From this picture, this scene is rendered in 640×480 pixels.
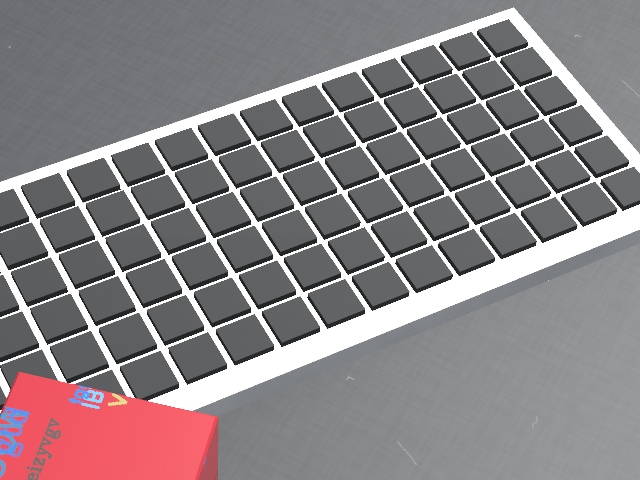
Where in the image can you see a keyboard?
[312,222]

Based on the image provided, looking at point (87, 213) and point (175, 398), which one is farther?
point (87, 213)

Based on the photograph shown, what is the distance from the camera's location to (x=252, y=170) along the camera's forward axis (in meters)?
0.66

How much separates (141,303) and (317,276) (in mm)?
67

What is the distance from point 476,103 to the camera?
0.69 meters

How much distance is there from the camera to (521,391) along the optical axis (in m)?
0.62

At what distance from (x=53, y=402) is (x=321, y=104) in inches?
9.17

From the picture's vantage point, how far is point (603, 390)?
2.027ft

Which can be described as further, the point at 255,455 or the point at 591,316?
the point at 591,316

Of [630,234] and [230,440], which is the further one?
[630,234]

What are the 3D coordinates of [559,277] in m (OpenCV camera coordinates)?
(0.094, 0.015, 0.651)

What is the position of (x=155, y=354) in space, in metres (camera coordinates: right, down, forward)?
(-0.059, 0.041, 0.597)

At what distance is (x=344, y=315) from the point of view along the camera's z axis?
0.61 meters

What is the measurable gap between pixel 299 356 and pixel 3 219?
0.418 ft

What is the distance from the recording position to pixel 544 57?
2.328 ft

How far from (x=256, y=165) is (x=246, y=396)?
10.4cm

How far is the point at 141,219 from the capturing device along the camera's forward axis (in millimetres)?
640

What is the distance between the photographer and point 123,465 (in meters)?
0.47
